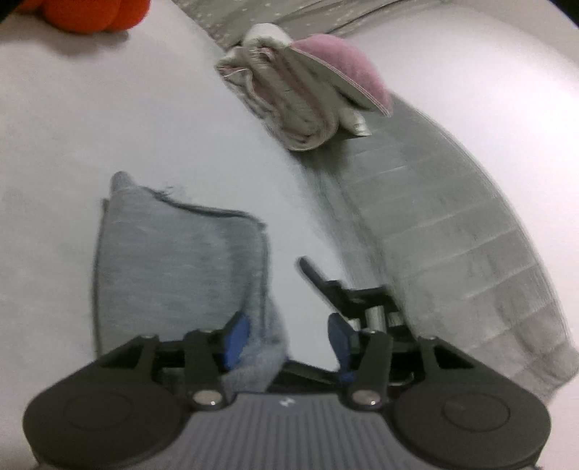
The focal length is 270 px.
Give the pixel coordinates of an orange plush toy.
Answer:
(83, 14)

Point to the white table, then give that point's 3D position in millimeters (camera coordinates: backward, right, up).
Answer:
(91, 144), at (-176, -169, 92)

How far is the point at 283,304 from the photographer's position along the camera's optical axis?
0.363 metres

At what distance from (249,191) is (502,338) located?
72.4 centimetres

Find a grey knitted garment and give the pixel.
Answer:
(170, 268)

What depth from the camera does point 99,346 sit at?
0.391 ft

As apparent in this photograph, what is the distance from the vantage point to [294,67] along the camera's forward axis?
716 millimetres

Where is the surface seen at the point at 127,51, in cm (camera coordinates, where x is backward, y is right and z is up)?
(-27.7, -24.6, 30.8)

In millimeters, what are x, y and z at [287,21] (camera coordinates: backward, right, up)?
(-1432, 15, 1660)

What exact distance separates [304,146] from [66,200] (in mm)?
885

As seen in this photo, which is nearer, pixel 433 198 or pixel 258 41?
pixel 258 41

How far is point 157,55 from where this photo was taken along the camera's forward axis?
36.6 centimetres

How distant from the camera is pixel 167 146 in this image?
0.285m

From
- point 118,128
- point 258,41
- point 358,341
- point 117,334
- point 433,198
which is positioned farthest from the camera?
point 433,198

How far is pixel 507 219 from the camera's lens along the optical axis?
2.109ft

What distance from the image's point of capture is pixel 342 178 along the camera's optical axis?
3.041ft

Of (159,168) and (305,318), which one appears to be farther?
(305,318)

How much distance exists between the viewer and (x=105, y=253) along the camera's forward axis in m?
0.150

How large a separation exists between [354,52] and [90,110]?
32.29 inches

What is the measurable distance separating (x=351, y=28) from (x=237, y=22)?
886 mm
